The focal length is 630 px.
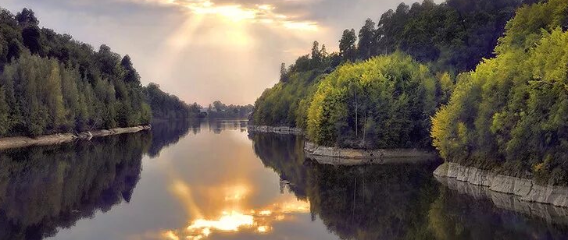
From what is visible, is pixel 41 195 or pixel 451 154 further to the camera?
pixel 451 154

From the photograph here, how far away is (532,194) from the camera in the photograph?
136 ft

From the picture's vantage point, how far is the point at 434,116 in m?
74.5

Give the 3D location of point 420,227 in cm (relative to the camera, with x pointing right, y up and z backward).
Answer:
(750, -594, -3507)

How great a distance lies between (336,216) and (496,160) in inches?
628

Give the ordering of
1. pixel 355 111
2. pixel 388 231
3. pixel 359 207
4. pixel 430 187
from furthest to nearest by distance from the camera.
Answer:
1. pixel 355 111
2. pixel 430 187
3. pixel 359 207
4. pixel 388 231

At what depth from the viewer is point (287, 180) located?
5692 cm

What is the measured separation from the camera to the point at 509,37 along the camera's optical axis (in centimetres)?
5900

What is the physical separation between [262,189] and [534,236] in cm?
2391

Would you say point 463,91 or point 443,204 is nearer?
point 443,204

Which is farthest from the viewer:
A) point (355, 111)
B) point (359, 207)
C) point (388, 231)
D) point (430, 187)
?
point (355, 111)

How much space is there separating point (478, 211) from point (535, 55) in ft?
39.6

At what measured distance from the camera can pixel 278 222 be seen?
36239 millimetres

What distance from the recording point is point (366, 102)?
7855 centimetres

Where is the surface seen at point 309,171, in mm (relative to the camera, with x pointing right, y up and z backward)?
(2562, -5192, -63402)

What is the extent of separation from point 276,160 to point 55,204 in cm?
3900

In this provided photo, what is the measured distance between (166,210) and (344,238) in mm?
13272

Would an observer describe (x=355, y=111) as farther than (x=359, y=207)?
Yes

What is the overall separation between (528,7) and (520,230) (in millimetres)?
33928

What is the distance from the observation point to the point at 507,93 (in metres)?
46.6

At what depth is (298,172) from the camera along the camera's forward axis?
63.1 meters

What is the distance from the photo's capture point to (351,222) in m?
37.2

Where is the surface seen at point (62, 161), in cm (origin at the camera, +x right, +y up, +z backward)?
(-2405, -453, -6772)
